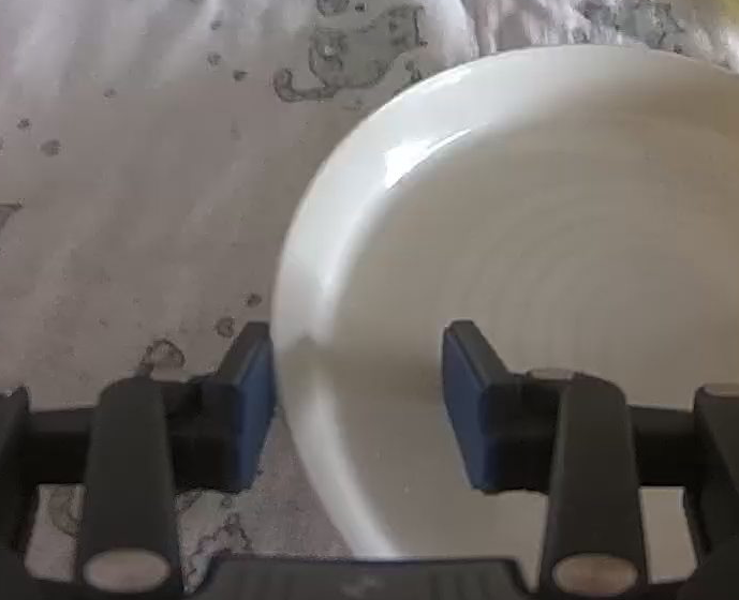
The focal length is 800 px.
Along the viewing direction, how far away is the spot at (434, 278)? 18.2 cm
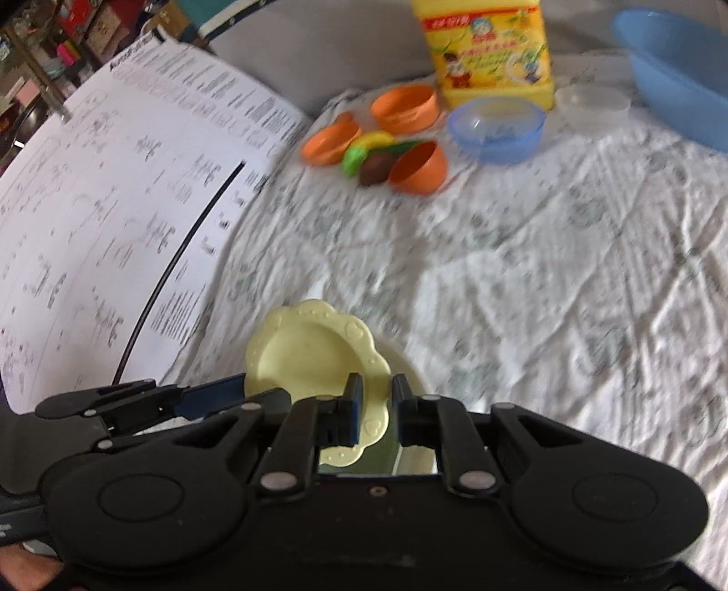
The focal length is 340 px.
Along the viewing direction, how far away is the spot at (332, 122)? 49.6 cm
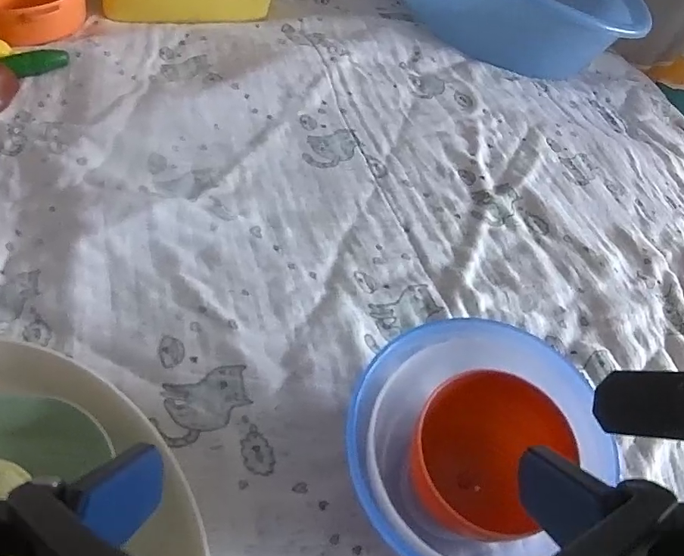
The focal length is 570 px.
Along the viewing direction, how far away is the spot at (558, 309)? 29.0 cm
